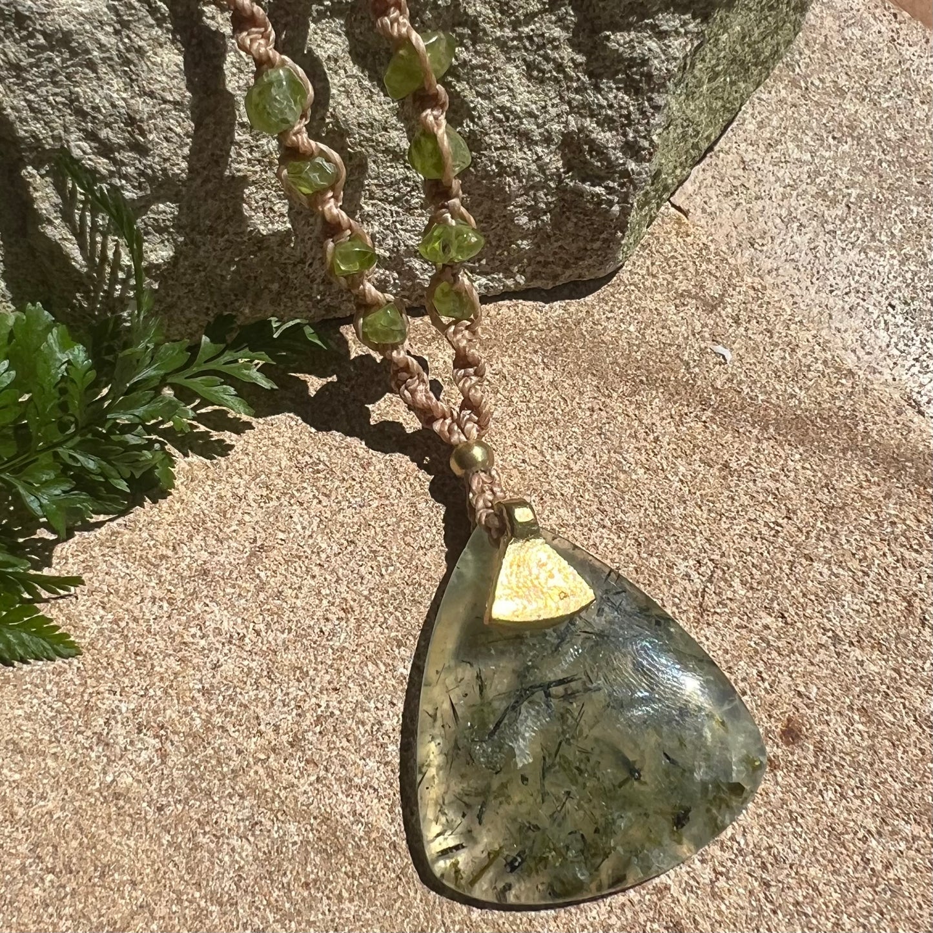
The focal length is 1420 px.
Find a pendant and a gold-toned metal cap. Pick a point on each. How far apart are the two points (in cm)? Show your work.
Pendant: at (568, 729), depth ≈ 15.6 cm
Gold-toned metal cap: at (532, 576), depth ≈ 15.9 cm
Gap in the image plane ≈ 1.7 cm
Depth gap = 15.9 − 15.6 = 0.3 cm
Total distance = √(gap in the image plane² + depth gap²) = √(1.7² + 0.3²) = 1.7 cm
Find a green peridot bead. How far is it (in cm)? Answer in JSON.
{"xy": [411, 65], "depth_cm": 15.4}
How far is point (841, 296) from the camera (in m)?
0.19
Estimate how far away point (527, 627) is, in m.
0.16
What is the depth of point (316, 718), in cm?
15.8
